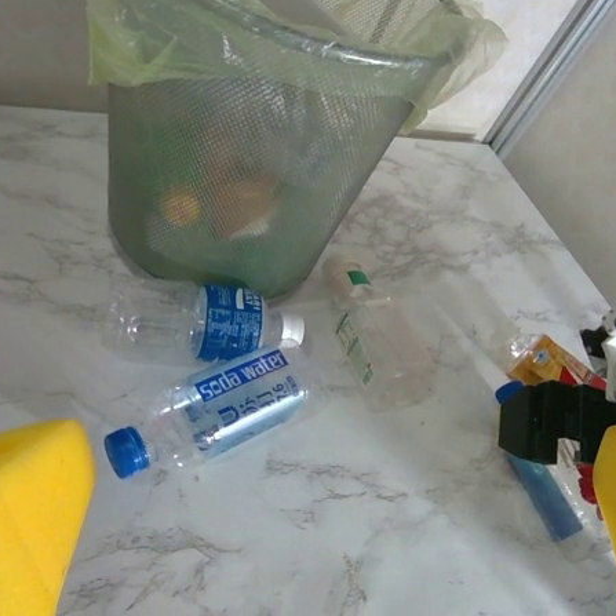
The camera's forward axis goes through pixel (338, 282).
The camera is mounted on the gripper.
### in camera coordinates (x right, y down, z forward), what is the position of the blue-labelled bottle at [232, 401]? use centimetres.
(-7.7, 8.6, 39.0)

